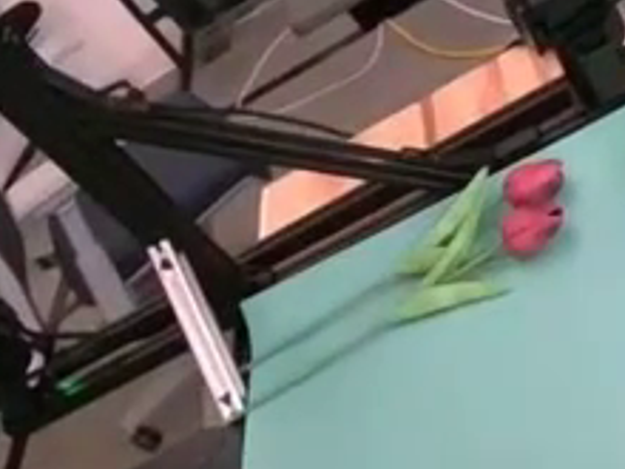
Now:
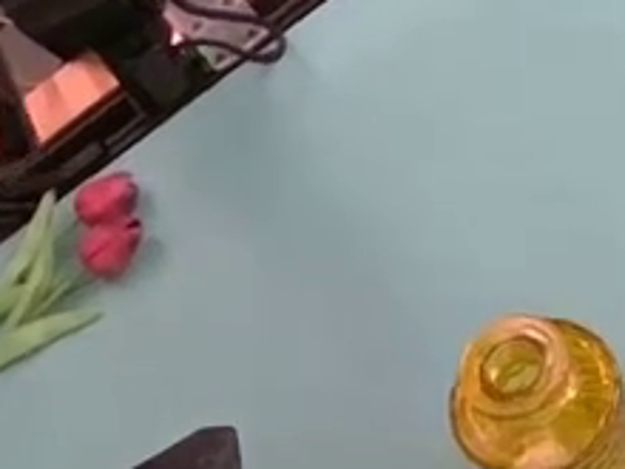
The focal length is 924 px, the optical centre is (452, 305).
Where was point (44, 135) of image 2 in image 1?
[480, 113]
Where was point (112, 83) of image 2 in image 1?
[555, 74]
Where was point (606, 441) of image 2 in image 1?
out of view
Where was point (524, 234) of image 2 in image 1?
out of view
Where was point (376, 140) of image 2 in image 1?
out of view
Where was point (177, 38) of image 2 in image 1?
out of view
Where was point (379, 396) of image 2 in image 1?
out of view
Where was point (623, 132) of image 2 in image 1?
out of view
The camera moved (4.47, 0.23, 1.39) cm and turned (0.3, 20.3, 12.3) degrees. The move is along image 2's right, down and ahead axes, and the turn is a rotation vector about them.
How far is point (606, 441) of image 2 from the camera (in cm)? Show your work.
Same point in image 1: out of view, so can't triangulate
Estimated depth ≈ 37.4 cm
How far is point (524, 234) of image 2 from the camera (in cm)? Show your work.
Same point in image 1: out of view, so can't triangulate
Estimated depth ≈ 51.7 cm
